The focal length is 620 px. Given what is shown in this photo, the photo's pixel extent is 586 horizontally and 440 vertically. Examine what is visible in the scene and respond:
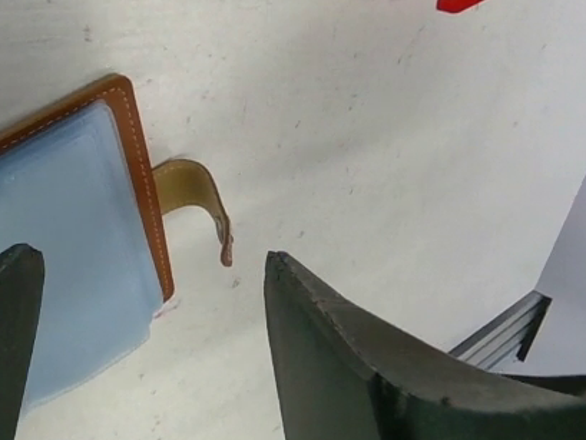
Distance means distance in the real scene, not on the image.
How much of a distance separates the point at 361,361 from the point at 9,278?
0.233ft

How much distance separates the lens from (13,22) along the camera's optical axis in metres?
0.15

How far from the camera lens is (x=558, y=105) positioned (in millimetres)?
505

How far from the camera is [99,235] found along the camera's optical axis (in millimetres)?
194

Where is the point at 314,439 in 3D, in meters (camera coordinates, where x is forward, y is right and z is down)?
(0.100, 0.003, 0.034)

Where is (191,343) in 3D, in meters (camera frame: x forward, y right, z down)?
(0.285, -0.047, 0.057)

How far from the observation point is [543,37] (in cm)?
42.6

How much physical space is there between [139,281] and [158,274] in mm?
21

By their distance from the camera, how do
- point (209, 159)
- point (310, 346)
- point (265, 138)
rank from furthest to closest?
point (265, 138) > point (209, 159) > point (310, 346)

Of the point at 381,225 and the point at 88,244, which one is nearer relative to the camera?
the point at 88,244

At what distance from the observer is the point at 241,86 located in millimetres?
231

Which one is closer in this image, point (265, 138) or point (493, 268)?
point (265, 138)

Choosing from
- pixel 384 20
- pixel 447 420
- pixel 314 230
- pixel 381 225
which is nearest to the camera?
pixel 447 420

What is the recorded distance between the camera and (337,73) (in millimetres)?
274

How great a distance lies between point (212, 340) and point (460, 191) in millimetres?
219

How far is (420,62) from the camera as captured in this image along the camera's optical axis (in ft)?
1.06

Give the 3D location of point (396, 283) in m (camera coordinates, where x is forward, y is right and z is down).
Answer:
(0.434, 0.066, 0.041)

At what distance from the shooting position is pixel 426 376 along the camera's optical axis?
7.9 cm

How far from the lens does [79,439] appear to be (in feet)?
0.84

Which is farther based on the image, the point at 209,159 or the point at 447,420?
the point at 209,159

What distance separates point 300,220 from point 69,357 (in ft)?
0.45

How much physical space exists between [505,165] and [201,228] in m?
0.30
